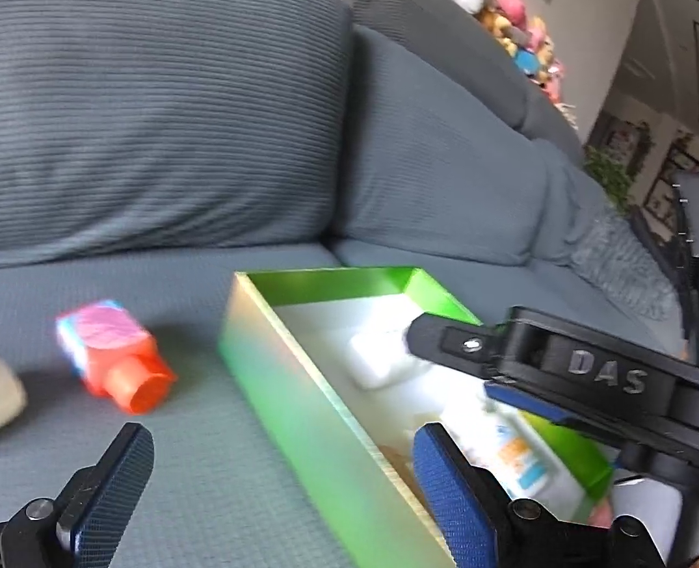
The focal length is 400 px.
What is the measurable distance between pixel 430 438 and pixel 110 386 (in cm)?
19.6

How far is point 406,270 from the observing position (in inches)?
15.28

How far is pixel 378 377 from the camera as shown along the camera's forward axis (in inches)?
12.02

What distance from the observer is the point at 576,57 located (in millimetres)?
1345

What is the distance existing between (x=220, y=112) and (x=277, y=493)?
0.332 meters

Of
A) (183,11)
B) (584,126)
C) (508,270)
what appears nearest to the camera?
(183,11)

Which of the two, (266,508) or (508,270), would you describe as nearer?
(266,508)

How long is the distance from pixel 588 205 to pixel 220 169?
1.252 metres

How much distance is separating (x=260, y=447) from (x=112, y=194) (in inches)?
10.14

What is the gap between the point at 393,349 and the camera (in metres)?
0.312

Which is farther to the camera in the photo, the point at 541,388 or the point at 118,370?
the point at 118,370

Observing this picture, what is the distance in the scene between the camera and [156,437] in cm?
21.2

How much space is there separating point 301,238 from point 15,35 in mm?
405

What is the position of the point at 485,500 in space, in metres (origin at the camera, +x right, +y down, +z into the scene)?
(0.033, 0.047, 0.078)

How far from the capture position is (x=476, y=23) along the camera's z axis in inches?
30.99

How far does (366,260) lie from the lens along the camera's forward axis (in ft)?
1.926

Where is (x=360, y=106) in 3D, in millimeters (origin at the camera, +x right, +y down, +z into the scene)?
(23, -252, 531)

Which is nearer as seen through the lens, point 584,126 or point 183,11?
point 183,11

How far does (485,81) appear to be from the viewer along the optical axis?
82.9 cm

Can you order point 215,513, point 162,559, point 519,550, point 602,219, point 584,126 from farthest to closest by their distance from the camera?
1. point 584,126
2. point 602,219
3. point 215,513
4. point 162,559
5. point 519,550

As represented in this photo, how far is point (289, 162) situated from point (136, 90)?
0.610 feet

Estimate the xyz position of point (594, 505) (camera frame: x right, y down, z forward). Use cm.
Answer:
(21.4, 17.3, 25.1)

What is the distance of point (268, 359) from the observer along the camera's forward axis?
235 mm
